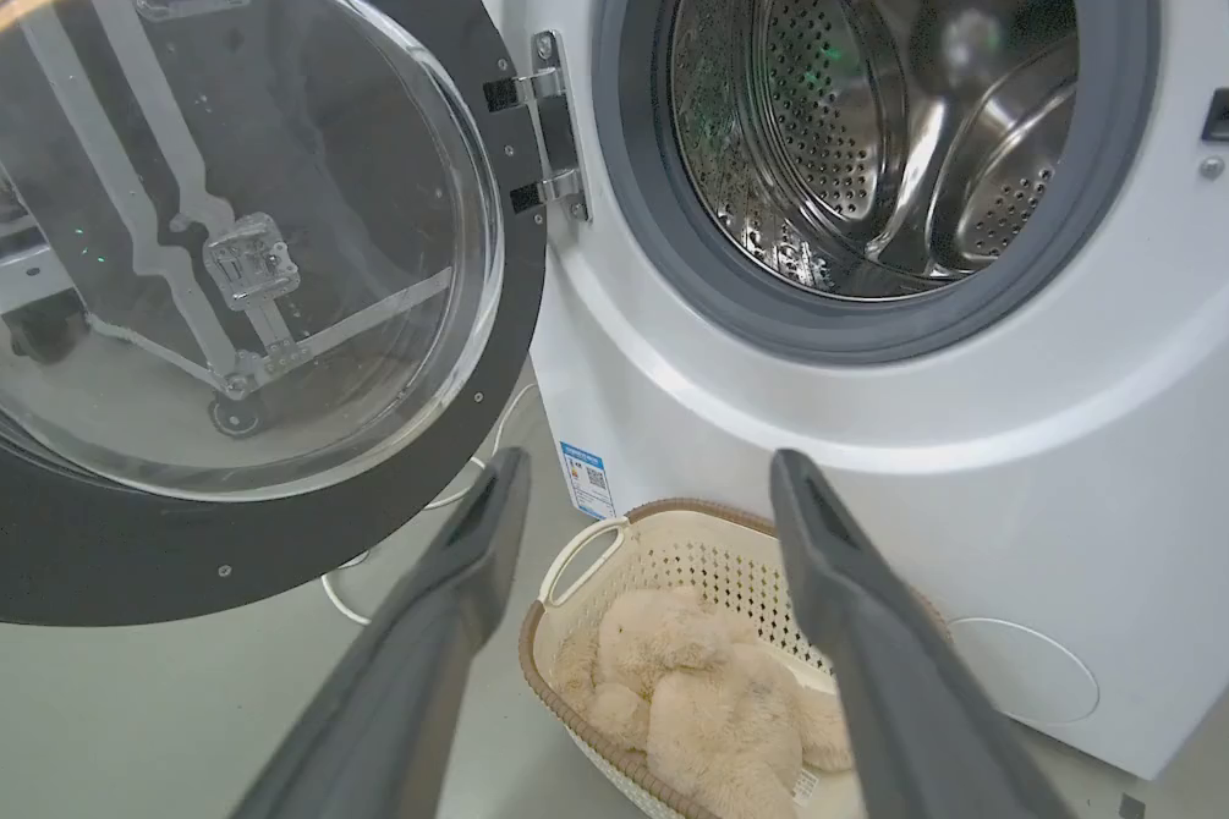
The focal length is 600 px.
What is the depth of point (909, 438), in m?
0.42
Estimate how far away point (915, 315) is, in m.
0.38
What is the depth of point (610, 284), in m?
0.54
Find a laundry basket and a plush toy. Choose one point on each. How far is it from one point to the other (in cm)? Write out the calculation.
Laundry basket: pixel (687, 543), depth ≈ 59.2 cm
Plush toy: pixel (676, 683), depth ≈ 47.2 cm
Offset in the image plane ≈ 9.1 cm
Depth offset = 59.2 - 47.2 = 12.0 cm
Total distance = sqrt(offset in the image plane^2 + depth offset^2) = sqrt(9.1^2 + 12.0^2) = 15.1 cm
